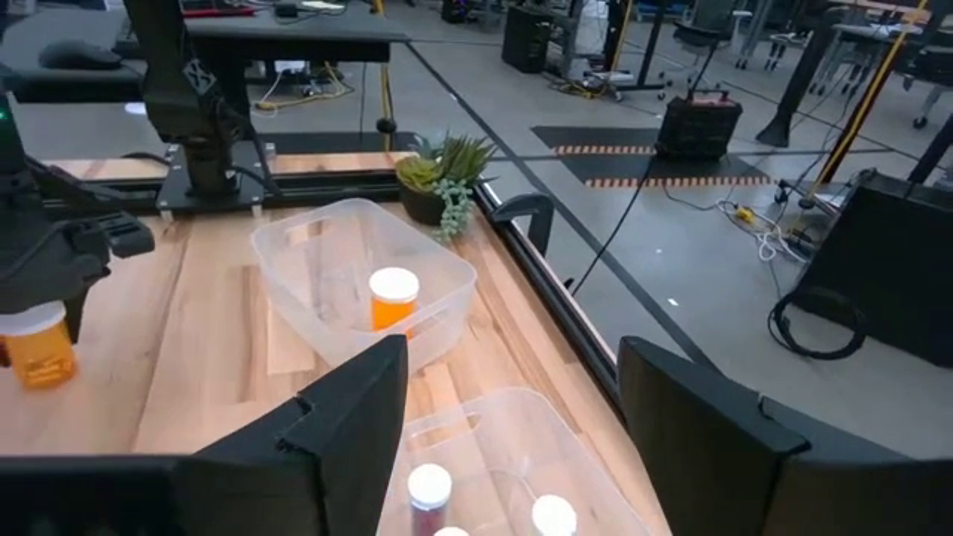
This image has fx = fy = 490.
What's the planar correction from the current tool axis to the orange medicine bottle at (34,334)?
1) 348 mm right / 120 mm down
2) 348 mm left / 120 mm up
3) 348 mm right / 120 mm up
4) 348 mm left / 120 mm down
4) 348 mm left / 120 mm down
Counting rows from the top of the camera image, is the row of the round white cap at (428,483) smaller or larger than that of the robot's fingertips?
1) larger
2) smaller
1) larger
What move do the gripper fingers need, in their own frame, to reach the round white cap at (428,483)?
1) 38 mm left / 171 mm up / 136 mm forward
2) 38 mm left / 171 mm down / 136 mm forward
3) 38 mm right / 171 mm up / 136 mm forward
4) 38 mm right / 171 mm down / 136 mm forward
2) 38 mm left / 171 mm down / 136 mm forward
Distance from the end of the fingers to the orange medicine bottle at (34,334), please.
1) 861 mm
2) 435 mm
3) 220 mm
2) 435 mm
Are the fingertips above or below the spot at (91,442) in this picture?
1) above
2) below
1) above
